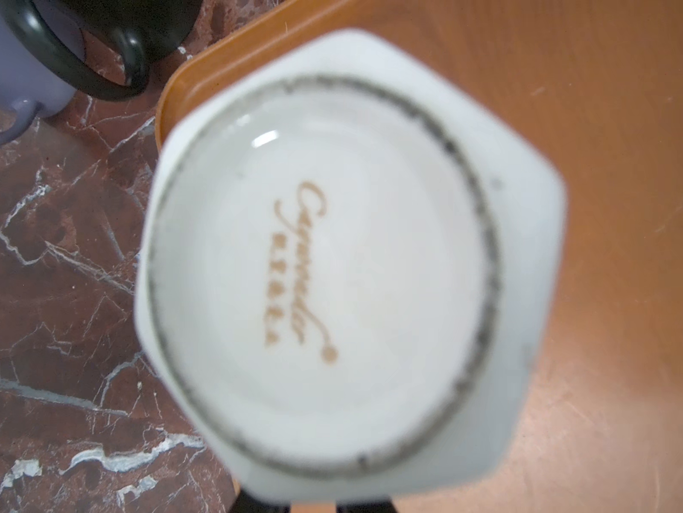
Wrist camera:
**Estimate the depth separation of the point at 92,367 relative to the point at 640,414.
a) 2.3 in
b) 1.3 in
c) 3.9 in**
a) 2.3 in

**What's the spatial distance between the point at 3,479 and the point at 84,353?
a) 1.3 in
b) 2.1 in
c) 3.2 in
d) 5.1 in**
d) 5.1 in

**How far from the point at 267,473 is the point at 614,308?
a) 5.7 in
b) 3.0 in
c) 11.1 in
d) 1.5 in**
a) 5.7 in

**What depth would a depth sensor at the camera report for the point at 84,353?
a) 11.0 in
b) 7.3 in
c) 4.9 in**
b) 7.3 in

